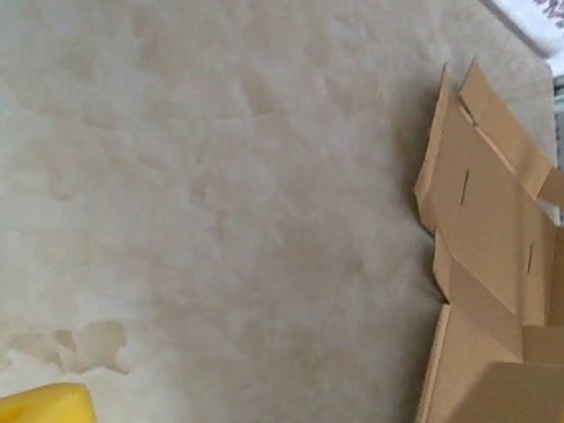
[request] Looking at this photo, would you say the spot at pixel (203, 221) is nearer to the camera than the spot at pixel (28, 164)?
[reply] No
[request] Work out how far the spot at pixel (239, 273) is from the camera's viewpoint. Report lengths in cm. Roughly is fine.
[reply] 40
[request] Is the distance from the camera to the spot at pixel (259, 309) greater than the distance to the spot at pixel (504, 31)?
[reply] No
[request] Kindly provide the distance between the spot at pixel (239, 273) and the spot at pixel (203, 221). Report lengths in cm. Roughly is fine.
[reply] 4
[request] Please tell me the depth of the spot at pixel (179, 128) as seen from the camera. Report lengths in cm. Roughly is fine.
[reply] 39
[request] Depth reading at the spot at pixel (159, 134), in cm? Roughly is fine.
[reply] 38
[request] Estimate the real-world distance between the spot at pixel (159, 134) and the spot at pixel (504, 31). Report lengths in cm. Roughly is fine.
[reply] 52
